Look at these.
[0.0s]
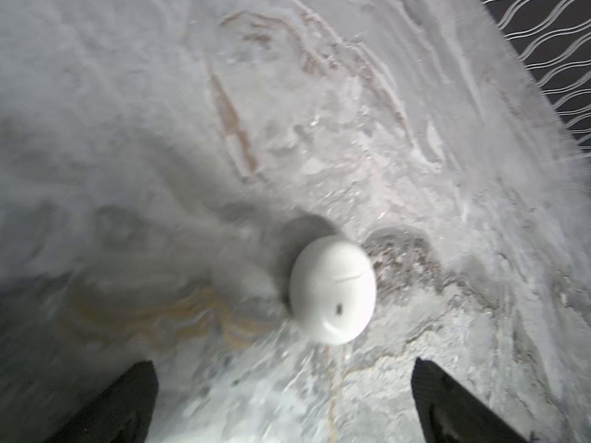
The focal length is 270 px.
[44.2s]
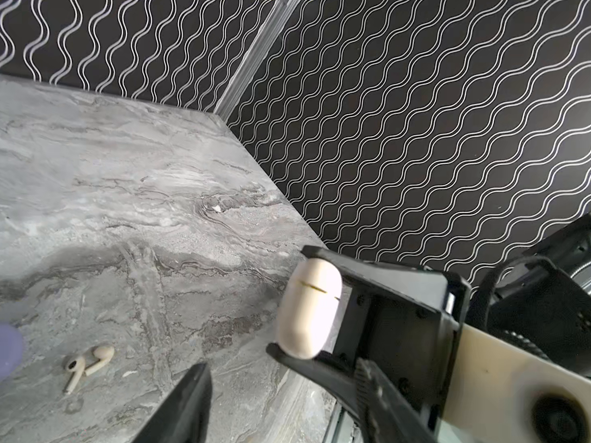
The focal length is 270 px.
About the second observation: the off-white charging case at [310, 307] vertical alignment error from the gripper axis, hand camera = Up 0.006 metres
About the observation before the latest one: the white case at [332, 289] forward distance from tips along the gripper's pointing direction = 0.038 metres
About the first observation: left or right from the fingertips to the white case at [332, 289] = Right
